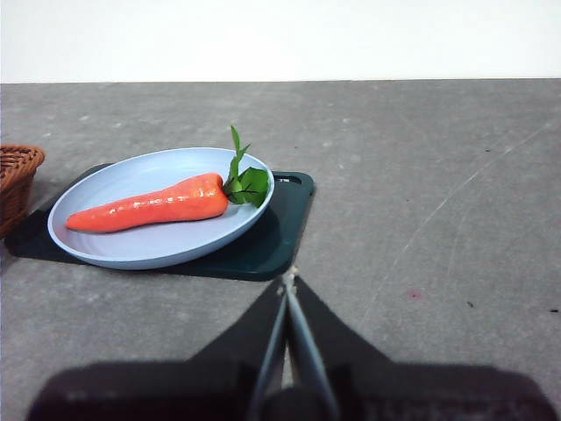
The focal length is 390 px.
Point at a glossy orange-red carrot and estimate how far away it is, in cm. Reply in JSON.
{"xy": [197, 197], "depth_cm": 34.6}
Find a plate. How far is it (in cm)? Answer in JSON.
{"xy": [154, 246], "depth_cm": 34.0}
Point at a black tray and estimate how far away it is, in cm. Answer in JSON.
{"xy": [264, 252], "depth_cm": 32.4}
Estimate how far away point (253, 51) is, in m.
0.728
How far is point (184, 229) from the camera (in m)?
0.356
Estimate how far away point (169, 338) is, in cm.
26.7
